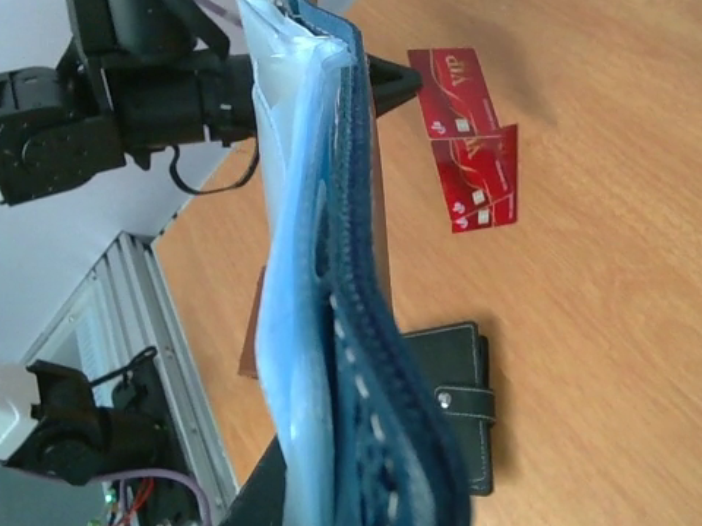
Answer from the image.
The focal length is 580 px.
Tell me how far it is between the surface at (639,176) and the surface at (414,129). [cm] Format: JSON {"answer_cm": 19.9}
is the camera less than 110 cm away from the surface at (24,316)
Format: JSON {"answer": true}
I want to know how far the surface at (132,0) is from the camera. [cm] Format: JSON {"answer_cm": 30.9}
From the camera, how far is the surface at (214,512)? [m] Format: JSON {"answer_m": 0.507}
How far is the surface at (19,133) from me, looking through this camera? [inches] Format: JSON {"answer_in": 12.5}
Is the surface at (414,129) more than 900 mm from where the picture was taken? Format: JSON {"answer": false}
